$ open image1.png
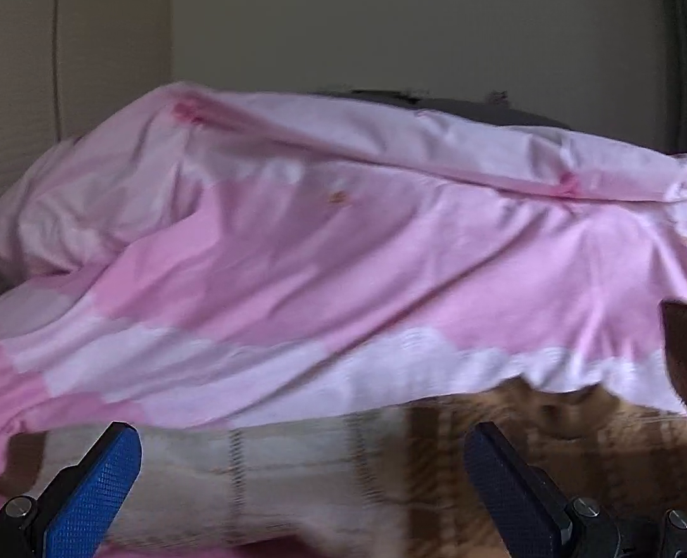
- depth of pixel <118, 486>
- Maybe 8.1 centimetres.
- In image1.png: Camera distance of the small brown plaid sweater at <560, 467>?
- Depth: 27.1 centimetres.
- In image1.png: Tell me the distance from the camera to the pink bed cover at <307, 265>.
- Its depth is about 48.2 centimetres.
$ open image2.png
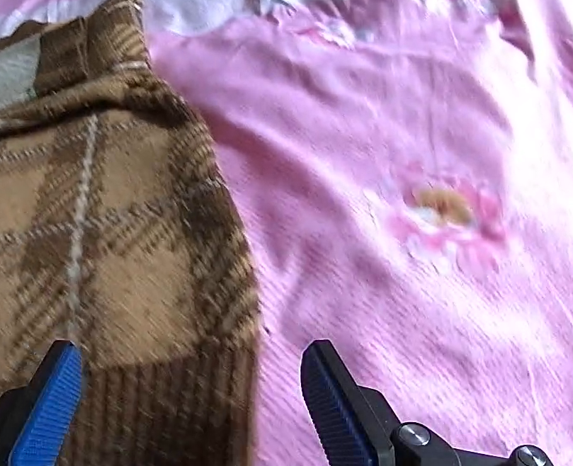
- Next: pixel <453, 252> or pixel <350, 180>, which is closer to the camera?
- Looks like pixel <453, 252>.
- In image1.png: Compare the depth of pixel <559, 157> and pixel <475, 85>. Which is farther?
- That would be pixel <475, 85>.
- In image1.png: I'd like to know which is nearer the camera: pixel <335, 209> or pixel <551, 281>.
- Pixel <551, 281> is the nearer one.
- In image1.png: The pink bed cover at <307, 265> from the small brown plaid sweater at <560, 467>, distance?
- It comes to 36.1 centimetres.
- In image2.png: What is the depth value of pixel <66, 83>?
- I'd estimate 29.7 centimetres.
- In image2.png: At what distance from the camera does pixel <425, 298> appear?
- Roughly 18.3 centimetres from the viewpoint.
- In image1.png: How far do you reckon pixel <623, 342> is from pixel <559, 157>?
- That's roughly 27.8 centimetres.
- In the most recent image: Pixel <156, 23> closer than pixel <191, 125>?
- No
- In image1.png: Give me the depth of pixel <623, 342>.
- That's 36.6 centimetres.
